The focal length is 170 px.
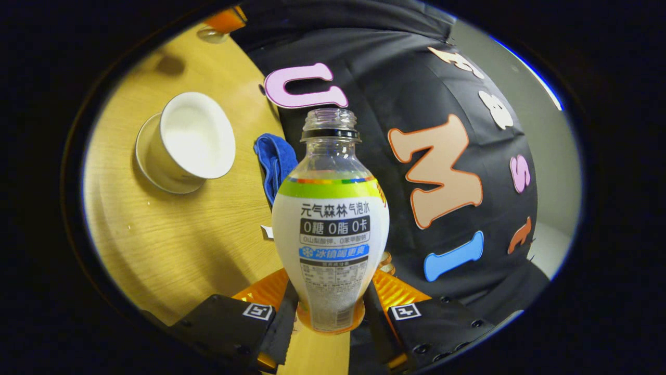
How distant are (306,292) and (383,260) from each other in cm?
37.7

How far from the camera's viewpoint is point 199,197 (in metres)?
0.167

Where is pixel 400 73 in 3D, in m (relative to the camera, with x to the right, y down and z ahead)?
(0.278, -0.552, 0.479)

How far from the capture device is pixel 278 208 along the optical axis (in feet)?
0.232

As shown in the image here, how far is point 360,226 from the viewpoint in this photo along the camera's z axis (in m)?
0.064

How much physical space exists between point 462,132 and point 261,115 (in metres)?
0.689

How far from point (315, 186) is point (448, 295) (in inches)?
33.16

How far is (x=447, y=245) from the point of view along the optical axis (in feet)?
1.595

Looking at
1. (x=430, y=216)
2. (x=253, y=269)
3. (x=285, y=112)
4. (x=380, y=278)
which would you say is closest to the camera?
(x=380, y=278)

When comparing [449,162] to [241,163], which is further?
[449,162]

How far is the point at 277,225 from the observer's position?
7.2 centimetres

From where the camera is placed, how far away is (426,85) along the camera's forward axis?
460 mm

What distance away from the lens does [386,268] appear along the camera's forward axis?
38.9 centimetres

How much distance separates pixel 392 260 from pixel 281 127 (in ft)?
2.345

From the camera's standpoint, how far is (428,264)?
0.498m

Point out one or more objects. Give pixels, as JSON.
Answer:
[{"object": "tipped water bottle", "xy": [330, 229]}]

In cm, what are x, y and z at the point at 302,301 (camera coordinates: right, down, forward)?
(-2.1, 8.3, 8.8)

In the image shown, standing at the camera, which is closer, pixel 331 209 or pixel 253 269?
pixel 331 209
